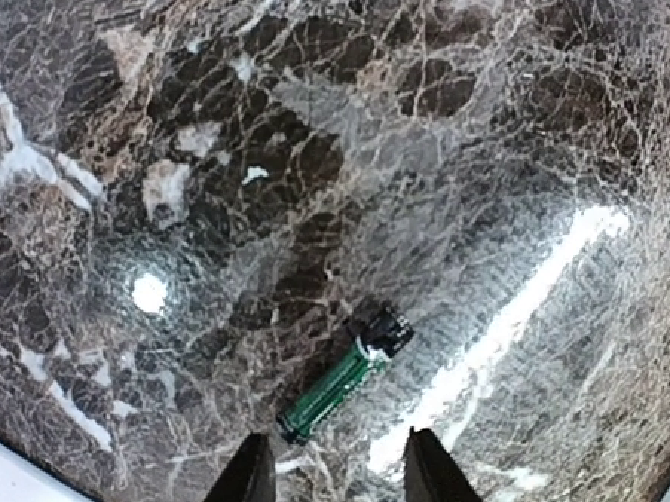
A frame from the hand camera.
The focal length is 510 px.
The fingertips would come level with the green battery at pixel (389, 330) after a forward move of 3.0 cm.
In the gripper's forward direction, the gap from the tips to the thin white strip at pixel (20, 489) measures 0.9 cm.
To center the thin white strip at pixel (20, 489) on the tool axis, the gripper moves 10.2 cm left and 5.2 cm down.
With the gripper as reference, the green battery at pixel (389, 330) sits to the right.
